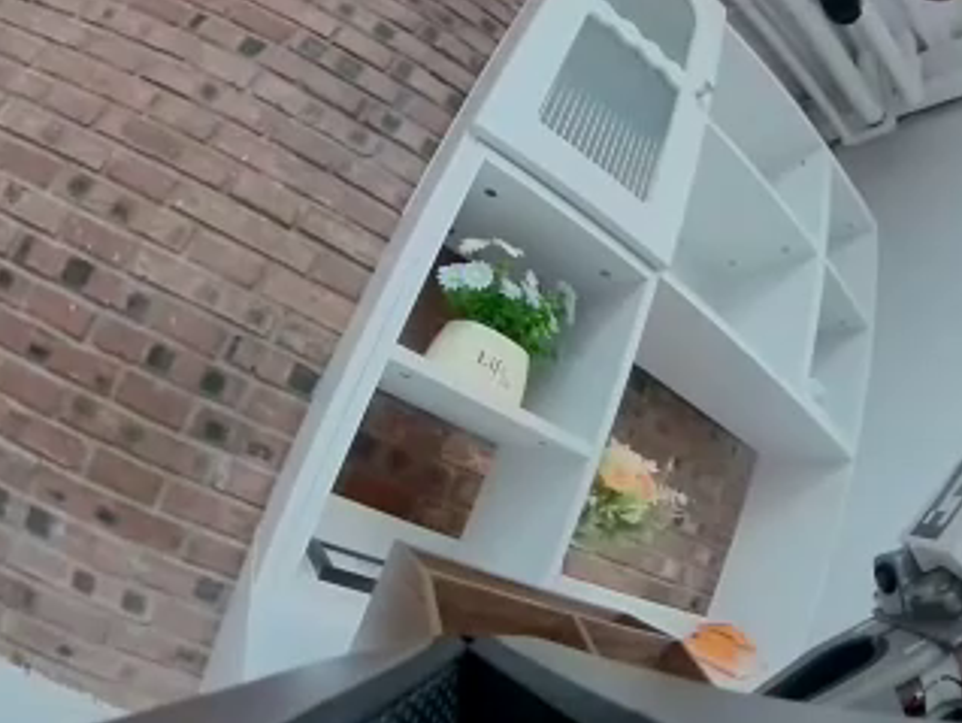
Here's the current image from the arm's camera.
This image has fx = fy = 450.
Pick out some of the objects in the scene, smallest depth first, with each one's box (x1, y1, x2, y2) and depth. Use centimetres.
white flower pot: [427, 321, 529, 408]; 49.9 cm
yellow flower bouquet: [581, 439, 687, 541]; 56.8 cm

